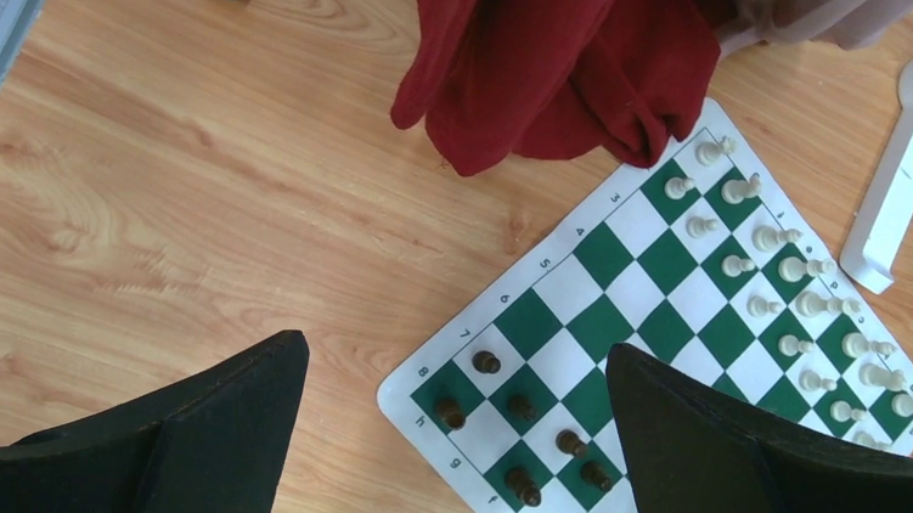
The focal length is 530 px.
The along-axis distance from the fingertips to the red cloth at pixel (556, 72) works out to 10 cm.
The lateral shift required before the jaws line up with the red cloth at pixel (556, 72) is 3 cm to the right.
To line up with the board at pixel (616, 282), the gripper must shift right.
